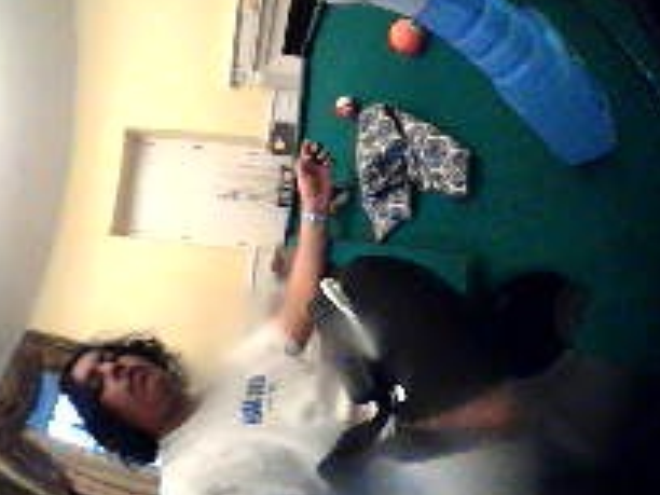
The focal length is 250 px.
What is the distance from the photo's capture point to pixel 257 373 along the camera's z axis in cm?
51.0

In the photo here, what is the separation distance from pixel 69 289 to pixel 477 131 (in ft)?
12.598

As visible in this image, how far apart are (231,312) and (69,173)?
2961 millimetres

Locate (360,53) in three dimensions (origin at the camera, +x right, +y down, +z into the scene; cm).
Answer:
(10.4, -50.9, 55.7)

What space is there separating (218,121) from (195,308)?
7.514ft

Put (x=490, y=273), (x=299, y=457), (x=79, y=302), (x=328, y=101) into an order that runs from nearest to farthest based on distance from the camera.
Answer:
1. (x=490, y=273)
2. (x=299, y=457)
3. (x=328, y=101)
4. (x=79, y=302)

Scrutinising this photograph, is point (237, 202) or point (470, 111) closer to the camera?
point (470, 111)

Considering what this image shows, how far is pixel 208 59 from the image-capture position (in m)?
2.183

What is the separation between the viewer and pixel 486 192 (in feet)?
0.831

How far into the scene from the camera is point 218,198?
9.300 ft

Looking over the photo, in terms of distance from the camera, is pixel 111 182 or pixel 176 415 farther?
pixel 111 182

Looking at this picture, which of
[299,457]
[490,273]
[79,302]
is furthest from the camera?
[79,302]

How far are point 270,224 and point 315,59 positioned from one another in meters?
2.221

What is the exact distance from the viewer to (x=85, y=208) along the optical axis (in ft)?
7.150

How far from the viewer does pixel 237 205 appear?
2915 mm

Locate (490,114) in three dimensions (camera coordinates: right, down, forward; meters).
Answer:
(0.185, -0.141, 0.236)

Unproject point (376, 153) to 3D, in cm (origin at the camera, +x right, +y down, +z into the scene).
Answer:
(7.5, -14.1, 36.8)

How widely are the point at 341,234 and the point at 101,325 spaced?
10.536ft

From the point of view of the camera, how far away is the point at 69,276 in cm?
204.0

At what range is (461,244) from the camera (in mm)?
289

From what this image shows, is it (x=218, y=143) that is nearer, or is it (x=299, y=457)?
(x=299, y=457)

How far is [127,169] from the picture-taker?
2.412 metres

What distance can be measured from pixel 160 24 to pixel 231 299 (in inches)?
134.90
